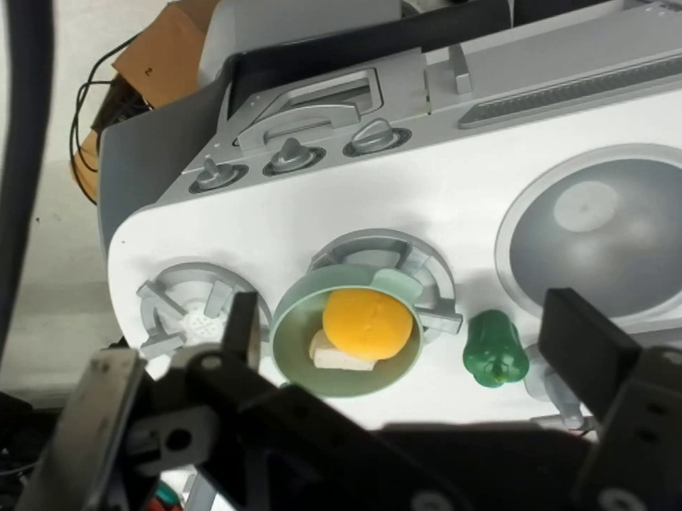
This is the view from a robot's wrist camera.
Which way the sink seen at [615, 234] moves to reach the green toy pepper seen at [494, 348], left or right in the image: left.
direction to move the orange sponge seen at [366, 322] to reach the green toy pepper seen at [494, 348], left or right: right
Horizontal move in the image needed to bring the green toy pepper seen at [494, 348] to the pale block seen at [342, 357]: left.
